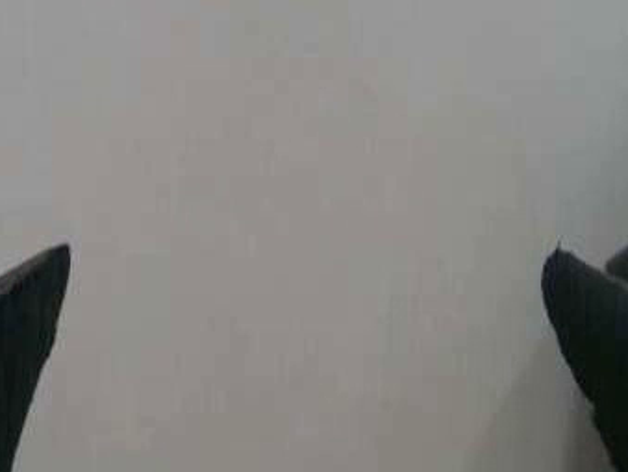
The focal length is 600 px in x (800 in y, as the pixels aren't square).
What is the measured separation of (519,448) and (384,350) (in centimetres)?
11.3

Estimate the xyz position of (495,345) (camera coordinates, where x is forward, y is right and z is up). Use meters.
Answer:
(0.439, 0.128, -0.059)

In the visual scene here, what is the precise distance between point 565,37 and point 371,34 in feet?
0.425

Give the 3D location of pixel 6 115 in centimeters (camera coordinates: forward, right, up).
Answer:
(40.3, -21.6, 6.3)

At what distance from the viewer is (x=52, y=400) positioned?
0.422 metres

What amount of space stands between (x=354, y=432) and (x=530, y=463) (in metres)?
0.129

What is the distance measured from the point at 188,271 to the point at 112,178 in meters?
0.072

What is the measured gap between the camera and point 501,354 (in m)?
0.440

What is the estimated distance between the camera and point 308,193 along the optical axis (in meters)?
0.421

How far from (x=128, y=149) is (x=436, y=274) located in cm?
22.6

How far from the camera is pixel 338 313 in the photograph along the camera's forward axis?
0.430 m

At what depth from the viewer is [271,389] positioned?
432 mm

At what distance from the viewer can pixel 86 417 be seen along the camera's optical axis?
425mm

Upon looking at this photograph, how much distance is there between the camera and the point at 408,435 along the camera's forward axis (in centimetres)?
44.2

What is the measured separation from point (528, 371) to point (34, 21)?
1.290 ft

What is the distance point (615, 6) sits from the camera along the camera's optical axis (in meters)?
0.421

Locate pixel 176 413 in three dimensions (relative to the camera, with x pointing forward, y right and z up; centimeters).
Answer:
(42.9, -10.1, -9.8)

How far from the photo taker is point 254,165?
417 mm
